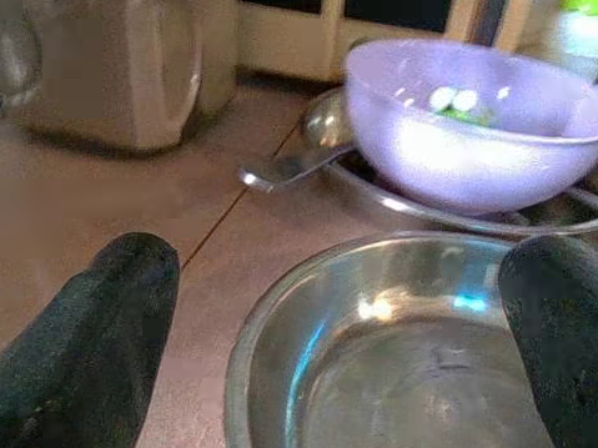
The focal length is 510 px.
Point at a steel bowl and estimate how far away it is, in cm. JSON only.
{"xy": [556, 125], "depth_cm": 28.1}
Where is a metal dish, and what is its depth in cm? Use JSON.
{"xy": [381, 416], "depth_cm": 16.6}
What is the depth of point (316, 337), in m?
0.176
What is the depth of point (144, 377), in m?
0.080
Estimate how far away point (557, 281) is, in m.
0.083
